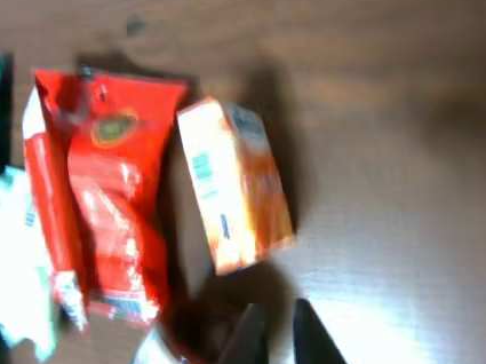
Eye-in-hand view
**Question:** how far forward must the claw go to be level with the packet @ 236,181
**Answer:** Close to 80 millimeters.

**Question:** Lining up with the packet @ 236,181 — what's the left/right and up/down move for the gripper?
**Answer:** Go 15 millimeters left and 9 millimeters up.

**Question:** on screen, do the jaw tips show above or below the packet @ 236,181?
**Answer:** The jaw tips appear below the packet @ 236,181 in the camera image.

